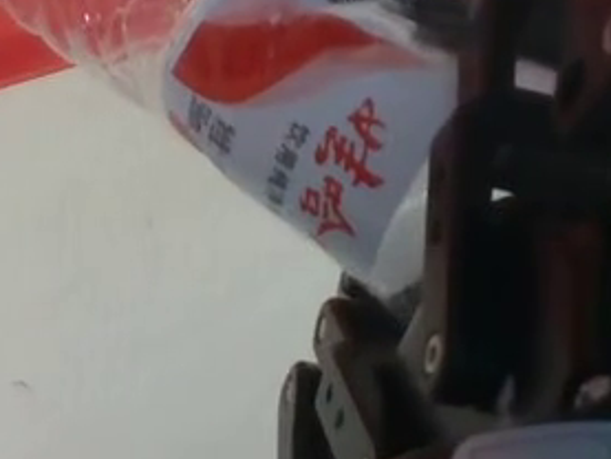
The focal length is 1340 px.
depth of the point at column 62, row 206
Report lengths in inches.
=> 20.2 inches.
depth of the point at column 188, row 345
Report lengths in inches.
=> 25.4 inches.
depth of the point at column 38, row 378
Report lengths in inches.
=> 22.4 inches.
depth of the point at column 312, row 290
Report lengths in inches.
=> 27.6 inches.
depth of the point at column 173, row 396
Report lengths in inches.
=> 26.2 inches.
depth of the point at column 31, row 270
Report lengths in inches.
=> 20.6 inches.
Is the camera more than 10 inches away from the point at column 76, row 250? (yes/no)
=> Yes.
